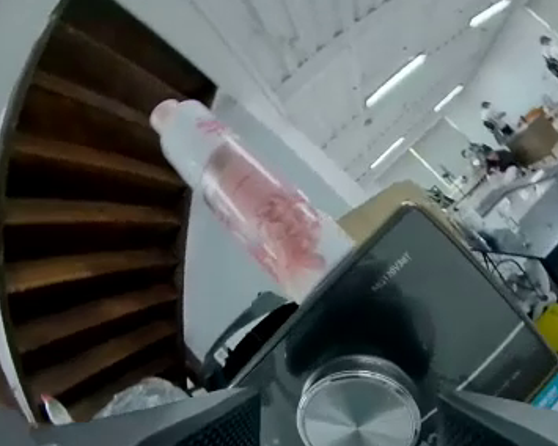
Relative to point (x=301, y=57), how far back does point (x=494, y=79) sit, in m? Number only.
1.45
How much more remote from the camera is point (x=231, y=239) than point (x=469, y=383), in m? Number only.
1.67
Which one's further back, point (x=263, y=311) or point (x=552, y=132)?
point (x=552, y=132)
